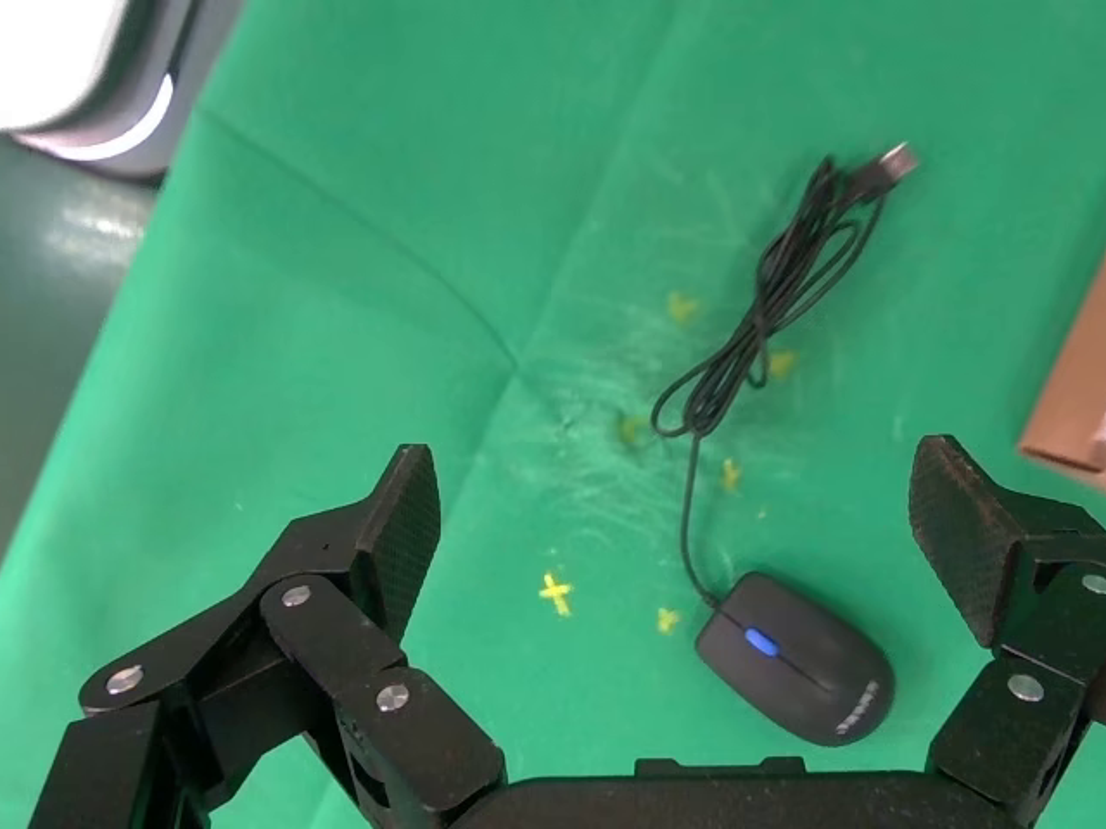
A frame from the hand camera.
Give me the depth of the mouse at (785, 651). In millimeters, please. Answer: Somewhere near 351 mm.
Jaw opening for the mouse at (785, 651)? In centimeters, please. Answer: That'd be about 5.8 cm.
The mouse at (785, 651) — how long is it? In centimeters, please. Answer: It's about 9.7 cm long.
